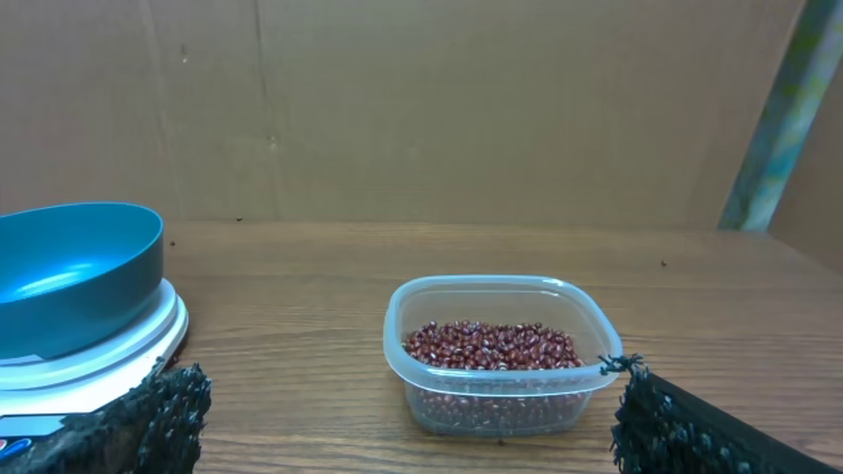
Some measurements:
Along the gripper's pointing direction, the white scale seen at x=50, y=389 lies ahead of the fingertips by 152 millimeters.
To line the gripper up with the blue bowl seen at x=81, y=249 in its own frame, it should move 316 millimeters left and 106 millimeters down.
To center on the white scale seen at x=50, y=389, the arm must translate left.
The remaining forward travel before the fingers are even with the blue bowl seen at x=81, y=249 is 280 millimeters.
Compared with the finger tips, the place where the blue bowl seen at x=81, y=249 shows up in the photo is higher.
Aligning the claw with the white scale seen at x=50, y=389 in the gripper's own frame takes 258 millimeters left and 150 millimeters down.
